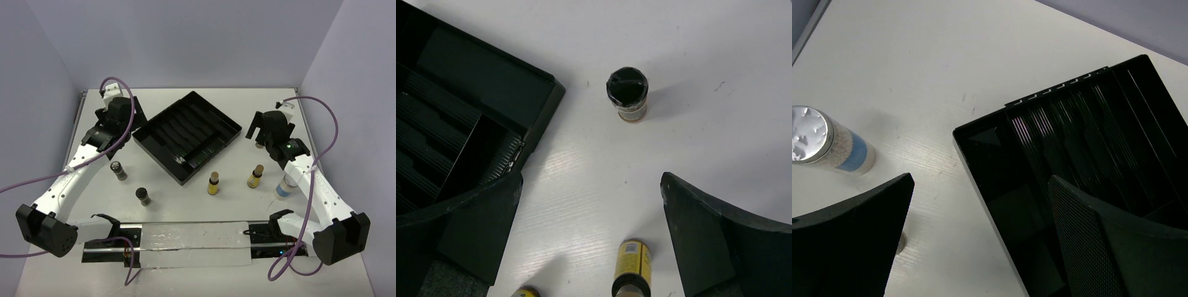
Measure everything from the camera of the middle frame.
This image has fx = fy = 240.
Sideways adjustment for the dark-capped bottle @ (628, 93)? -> 3.3 cm to the right, approximately.
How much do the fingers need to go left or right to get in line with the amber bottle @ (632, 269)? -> Around 3.9 cm to the right.
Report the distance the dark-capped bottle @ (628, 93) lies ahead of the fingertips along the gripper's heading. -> 11.2 cm or so.
